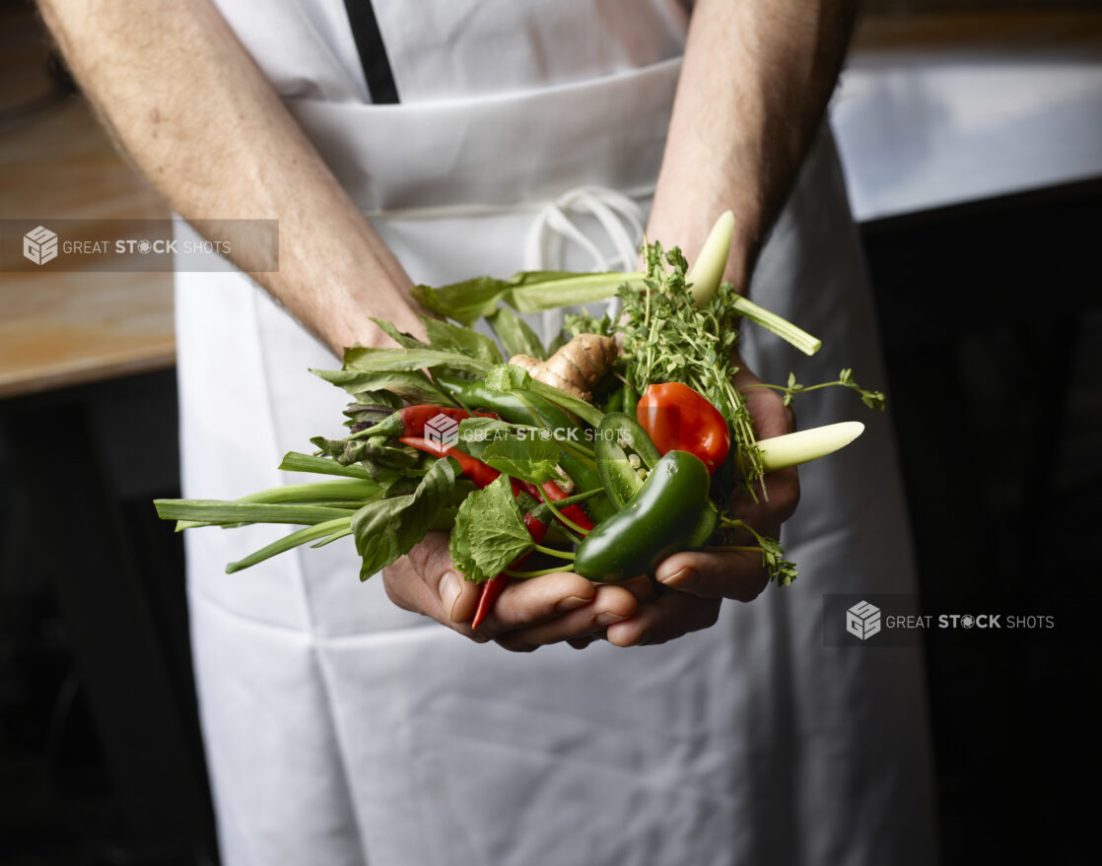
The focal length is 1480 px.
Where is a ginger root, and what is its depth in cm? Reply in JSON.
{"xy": [573, 365], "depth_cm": 73.6}
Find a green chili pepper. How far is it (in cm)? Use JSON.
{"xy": [534, 418], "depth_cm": 73.2}
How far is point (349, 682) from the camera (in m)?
0.97
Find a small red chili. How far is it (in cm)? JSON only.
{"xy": [458, 456], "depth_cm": 73.8}
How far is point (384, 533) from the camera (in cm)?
69.7
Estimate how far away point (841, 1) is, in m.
0.92
